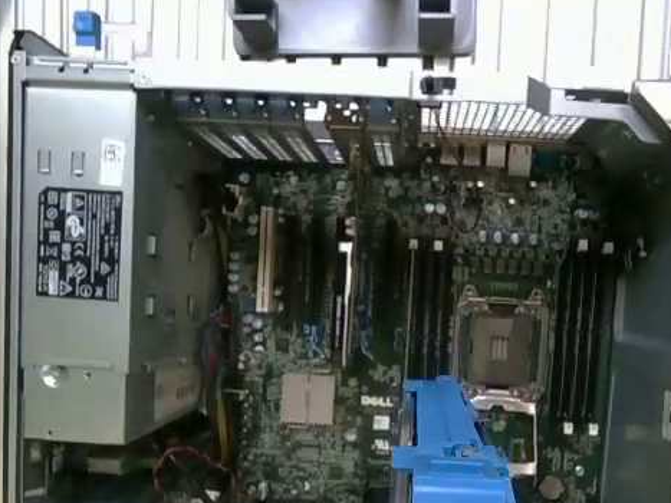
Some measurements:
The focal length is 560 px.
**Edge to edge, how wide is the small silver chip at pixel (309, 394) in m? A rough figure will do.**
0.04 m

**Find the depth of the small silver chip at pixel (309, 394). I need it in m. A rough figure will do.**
0.48 m

